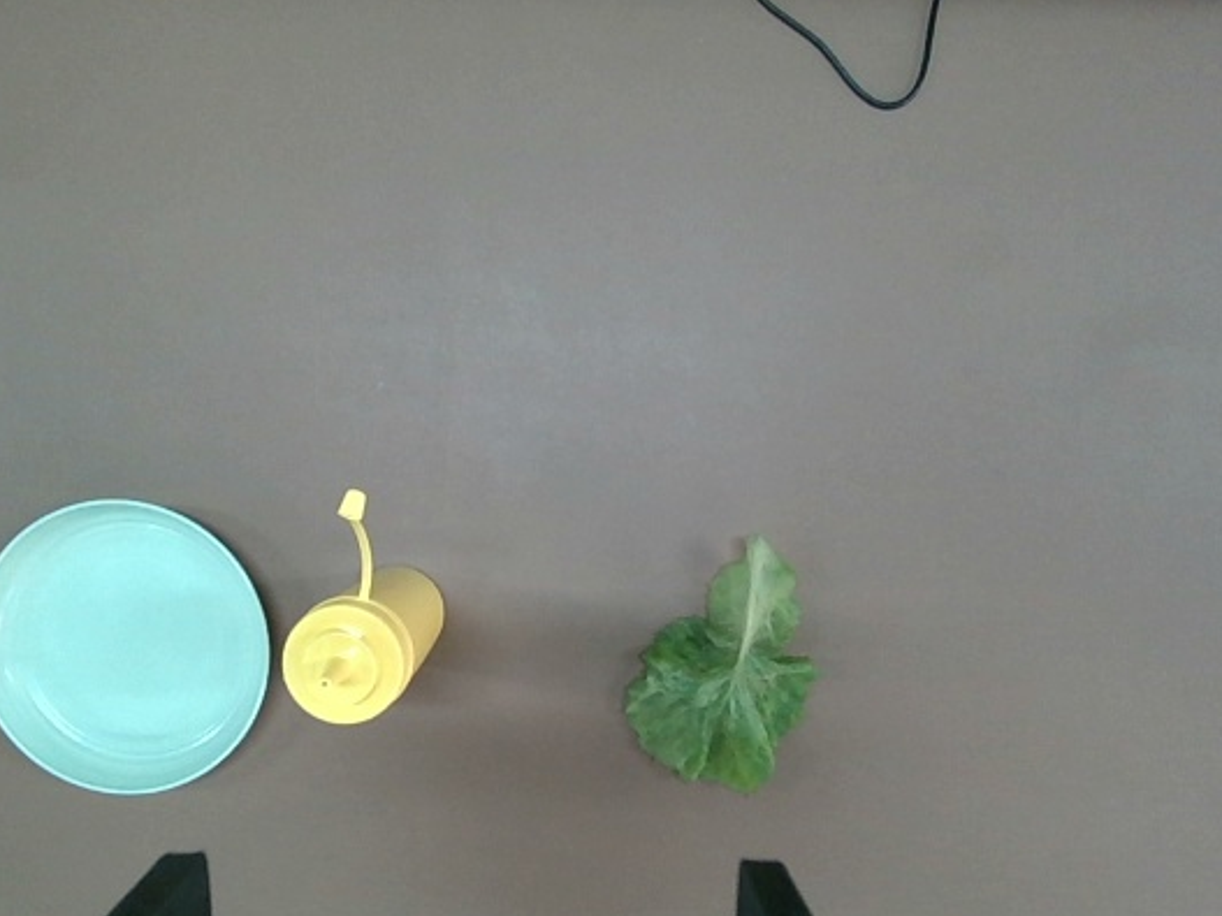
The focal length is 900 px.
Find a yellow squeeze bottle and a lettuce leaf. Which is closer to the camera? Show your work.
Yellow squeeze bottle: pixel (355, 657), depth ~ 44.1 cm
Lettuce leaf: pixel (726, 694), depth ~ 59.5 cm
Depths: 44.1 < 59.5
Closer: yellow squeeze bottle
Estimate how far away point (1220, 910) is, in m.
0.624
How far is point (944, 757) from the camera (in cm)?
61.6
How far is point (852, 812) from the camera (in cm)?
62.1
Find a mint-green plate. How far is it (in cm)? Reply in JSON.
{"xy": [121, 648], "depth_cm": 60.6}
